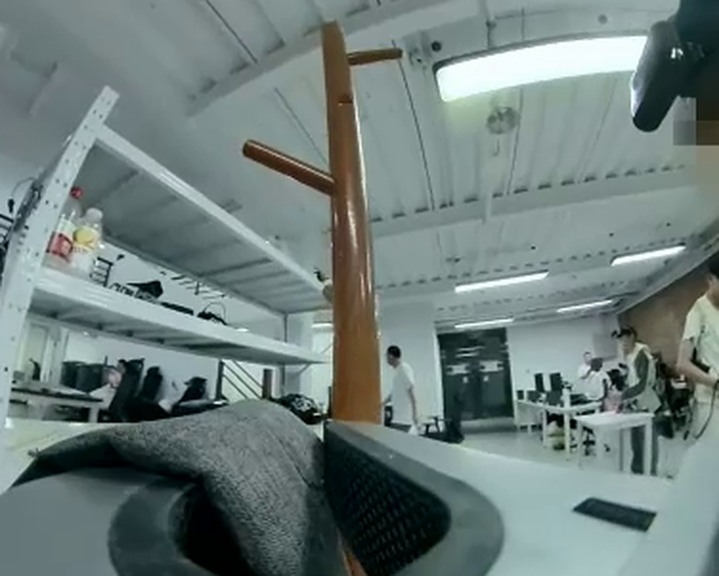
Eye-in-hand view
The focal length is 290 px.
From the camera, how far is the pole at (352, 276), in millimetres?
199
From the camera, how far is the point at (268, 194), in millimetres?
2449
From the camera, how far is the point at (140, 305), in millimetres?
589
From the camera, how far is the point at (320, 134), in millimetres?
1895
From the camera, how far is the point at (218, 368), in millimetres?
3862
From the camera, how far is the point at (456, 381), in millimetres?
5945
